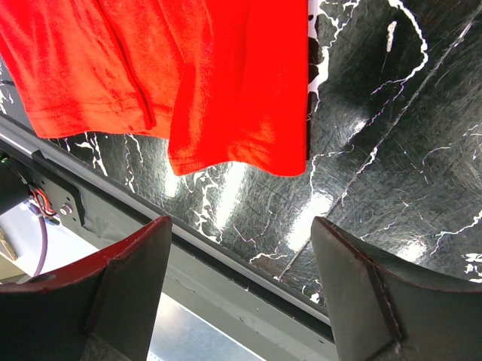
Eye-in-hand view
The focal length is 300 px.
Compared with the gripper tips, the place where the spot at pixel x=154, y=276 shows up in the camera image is lower.
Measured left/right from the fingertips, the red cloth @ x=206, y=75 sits 1.7 centimetres to the left.
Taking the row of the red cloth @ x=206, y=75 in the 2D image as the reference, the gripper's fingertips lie below it.
